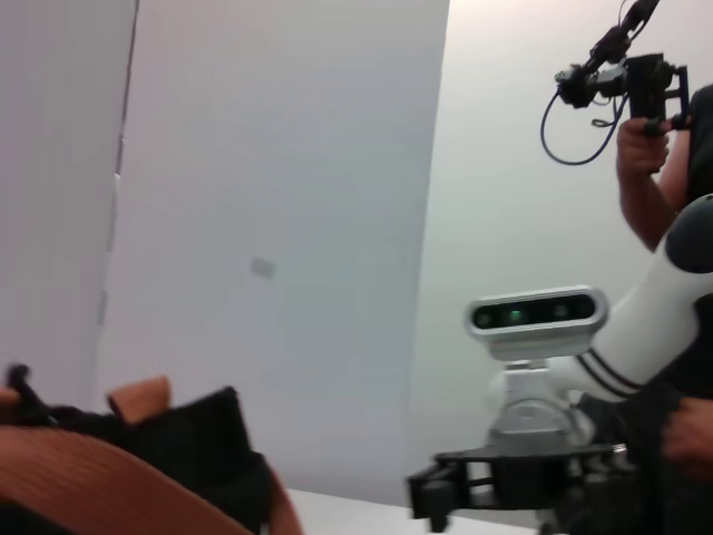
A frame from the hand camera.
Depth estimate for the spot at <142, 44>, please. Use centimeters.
89.3 centimeters.

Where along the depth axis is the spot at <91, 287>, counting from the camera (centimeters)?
86.9 centimeters.

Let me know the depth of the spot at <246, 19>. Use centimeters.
89.2 centimeters.

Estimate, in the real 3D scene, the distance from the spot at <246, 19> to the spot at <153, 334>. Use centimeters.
42.9 centimeters.

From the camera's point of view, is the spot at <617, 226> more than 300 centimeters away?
Nope.

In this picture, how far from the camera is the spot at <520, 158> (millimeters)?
2181 millimeters.

